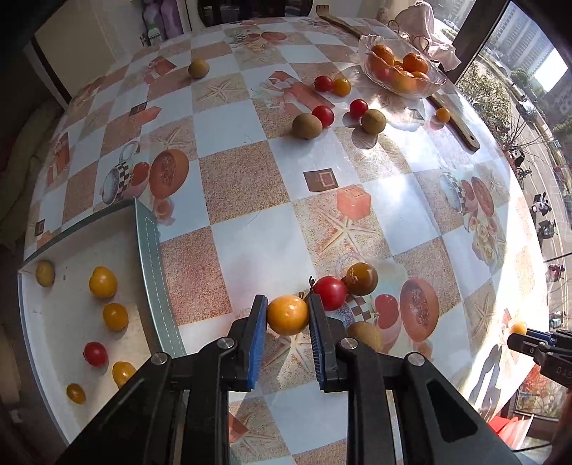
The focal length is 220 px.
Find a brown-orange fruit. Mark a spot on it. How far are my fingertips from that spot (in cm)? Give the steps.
Where the fingertips would meet: pixel (287, 301), depth ≈ 13.1 cm
Brown-orange fruit: pixel (362, 279), depth ≈ 13.7 cm
Forward = object depth − fingertip depth = 13.7 − 13.1 = 0.6 cm
Right of the fingertips ≈ 4.9 cm
Down from the fingertips ≈ -1.2 cm
Straight-line distance = √(forward² + right² + down²) = √(0.6² + 4.9² + (-1.2)²) = 5.1 cm
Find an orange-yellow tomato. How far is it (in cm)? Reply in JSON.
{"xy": [288, 315], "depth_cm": 10.5}
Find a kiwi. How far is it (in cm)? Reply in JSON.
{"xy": [365, 334], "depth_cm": 12.5}
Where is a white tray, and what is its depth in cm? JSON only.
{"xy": [150, 258], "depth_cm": 12.8}
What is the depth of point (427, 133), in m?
0.202
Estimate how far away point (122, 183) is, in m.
0.165
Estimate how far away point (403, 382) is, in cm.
5.8
